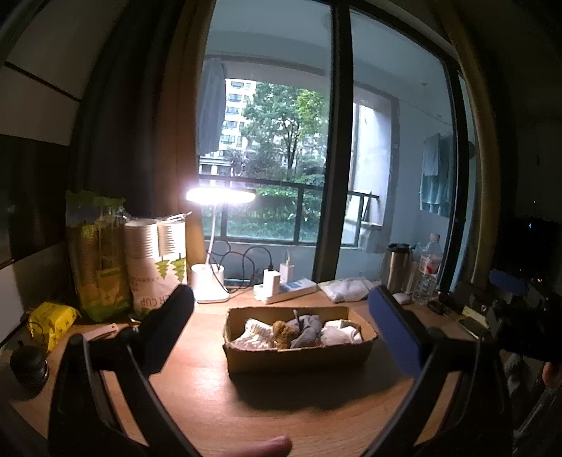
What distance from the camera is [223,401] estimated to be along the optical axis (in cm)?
22.6

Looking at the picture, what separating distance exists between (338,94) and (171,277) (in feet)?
2.637

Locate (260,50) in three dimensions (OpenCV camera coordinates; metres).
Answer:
(-0.074, -0.706, 0.644)

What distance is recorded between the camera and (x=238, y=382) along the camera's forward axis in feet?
0.894

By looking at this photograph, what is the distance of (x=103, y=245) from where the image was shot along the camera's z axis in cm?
31.5

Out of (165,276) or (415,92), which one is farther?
(415,92)

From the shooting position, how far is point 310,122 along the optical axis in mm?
739

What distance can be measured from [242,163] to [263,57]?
1.495 ft

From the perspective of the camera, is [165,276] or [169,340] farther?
[165,276]

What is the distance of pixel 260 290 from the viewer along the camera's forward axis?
585mm

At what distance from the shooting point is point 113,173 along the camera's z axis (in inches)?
16.66

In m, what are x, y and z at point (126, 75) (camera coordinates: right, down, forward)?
(-0.419, -0.416, 0.365)

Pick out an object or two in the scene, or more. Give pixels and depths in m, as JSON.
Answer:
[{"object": "desk", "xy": [211, 387], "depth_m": 0.250}]

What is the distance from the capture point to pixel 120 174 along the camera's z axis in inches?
17.16

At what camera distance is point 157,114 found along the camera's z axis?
1.422ft

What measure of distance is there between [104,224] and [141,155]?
22.3 cm

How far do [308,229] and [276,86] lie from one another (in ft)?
1.859

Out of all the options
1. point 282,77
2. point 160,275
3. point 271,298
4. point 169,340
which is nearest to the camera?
point 169,340
